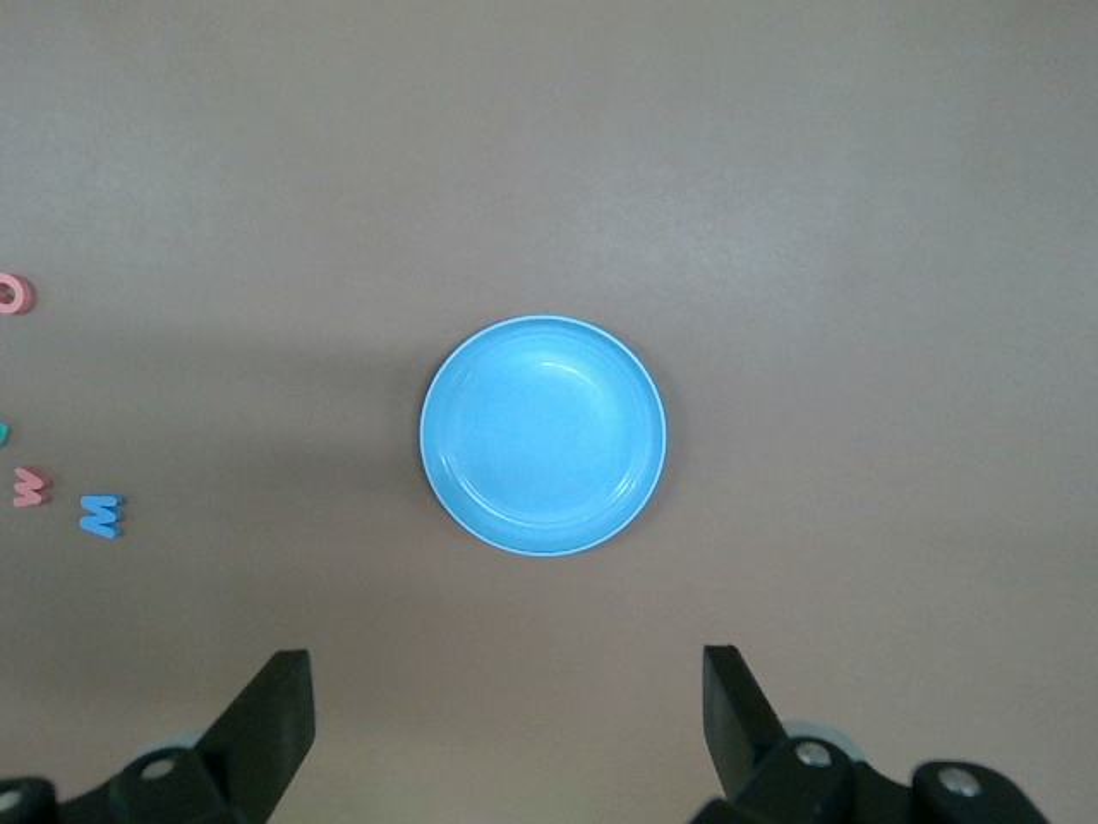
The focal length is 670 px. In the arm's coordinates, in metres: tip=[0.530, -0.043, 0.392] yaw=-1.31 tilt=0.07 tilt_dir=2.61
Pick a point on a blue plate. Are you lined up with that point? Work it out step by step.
Blue plate: pixel (542, 428)
Where the gripper would land: (558, 409)
Error right in the picture ≈ -0.012 m
Error up in the picture ≈ -0.015 m
Picture right, in the arm's axes = (cos(yaw), sin(yaw)) = (cos(-1.31), sin(-1.31)) = (0.258, -0.966)
Picture up, in the arm's axes = (-sin(yaw), cos(yaw)) = (0.966, 0.258)
Move = error right × picture right + error up × picture up = -0.012 × (0.258, -0.966) + (-0.015) × (0.966, 0.258) = (-0.018, 0.008) m
Target = tip + move = (0.530, -0.043) + (-0.018, 0.008) = (0.512, -0.035) m
Length of the move = √((-0.018)² + 0.008²) = 0.01970 m
Lined up (within 0.02 m)? 0.01970 < 0.02, so yes
